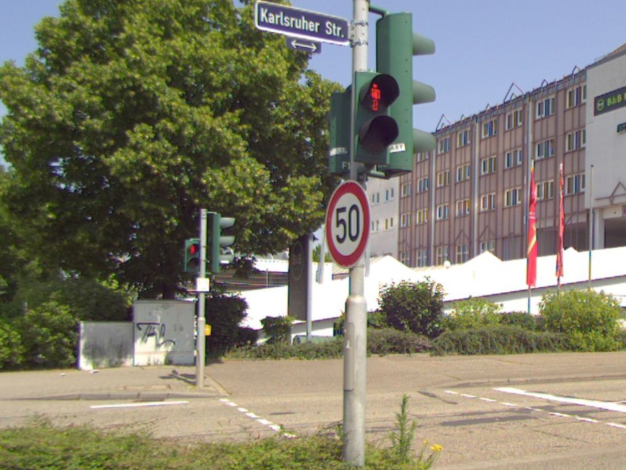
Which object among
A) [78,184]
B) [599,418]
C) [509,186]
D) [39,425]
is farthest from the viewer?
[509,186]

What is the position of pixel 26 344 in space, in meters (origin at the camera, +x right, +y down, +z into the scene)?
(-6.82, 2.61, 18.44)

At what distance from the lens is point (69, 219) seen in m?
18.2

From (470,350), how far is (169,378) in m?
9.91

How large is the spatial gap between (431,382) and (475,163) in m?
44.9

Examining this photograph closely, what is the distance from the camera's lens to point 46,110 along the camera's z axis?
16.1 meters

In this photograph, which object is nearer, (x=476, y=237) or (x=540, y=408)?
(x=540, y=408)

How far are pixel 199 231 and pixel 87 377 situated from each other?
4308mm

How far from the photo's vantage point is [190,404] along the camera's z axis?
1147 cm

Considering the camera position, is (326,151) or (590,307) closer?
(326,151)

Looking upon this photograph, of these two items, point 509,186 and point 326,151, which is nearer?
point 326,151

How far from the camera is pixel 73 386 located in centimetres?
1369

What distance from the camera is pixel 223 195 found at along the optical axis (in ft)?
52.1

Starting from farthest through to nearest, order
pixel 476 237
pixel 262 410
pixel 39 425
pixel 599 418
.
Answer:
pixel 476 237
pixel 262 410
pixel 39 425
pixel 599 418

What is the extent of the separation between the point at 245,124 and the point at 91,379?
252 inches

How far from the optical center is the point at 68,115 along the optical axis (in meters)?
16.3

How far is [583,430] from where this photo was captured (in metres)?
8.27

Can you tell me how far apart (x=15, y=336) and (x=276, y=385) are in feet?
24.3

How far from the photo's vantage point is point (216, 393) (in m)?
13.1

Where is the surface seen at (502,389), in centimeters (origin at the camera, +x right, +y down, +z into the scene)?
(366, 286, 1305)

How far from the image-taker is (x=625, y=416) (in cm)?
943

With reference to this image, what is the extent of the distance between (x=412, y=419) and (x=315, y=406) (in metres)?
2.01

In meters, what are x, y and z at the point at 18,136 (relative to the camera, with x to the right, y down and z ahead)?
(-6.42, -2.06, 17.36)
